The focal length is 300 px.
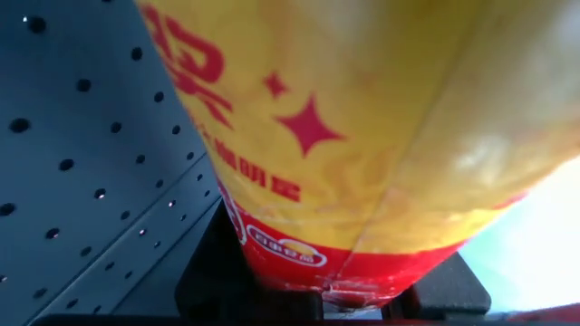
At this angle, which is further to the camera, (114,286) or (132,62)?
(114,286)

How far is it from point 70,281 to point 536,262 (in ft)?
1.071

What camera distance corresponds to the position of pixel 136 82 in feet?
0.436

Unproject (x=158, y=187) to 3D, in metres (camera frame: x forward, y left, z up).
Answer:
(0.177, 0.079, -0.013)

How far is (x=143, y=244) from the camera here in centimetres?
18.9

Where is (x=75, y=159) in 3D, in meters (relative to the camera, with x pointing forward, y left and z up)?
(0.126, 0.092, 0.003)

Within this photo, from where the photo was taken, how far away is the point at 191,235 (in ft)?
0.758

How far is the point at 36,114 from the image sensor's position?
106 mm

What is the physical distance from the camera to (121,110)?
0.438 ft

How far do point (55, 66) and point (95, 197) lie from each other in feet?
0.216

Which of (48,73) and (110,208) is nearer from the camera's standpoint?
(48,73)

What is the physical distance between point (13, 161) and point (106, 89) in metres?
0.042

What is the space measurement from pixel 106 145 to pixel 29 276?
2.72 inches

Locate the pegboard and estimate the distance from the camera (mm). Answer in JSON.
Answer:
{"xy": [82, 136], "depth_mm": 124}

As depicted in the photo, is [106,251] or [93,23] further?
[106,251]

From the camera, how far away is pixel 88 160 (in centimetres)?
13.1

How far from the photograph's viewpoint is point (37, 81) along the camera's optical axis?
10.2 cm

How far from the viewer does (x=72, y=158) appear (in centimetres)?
12.5
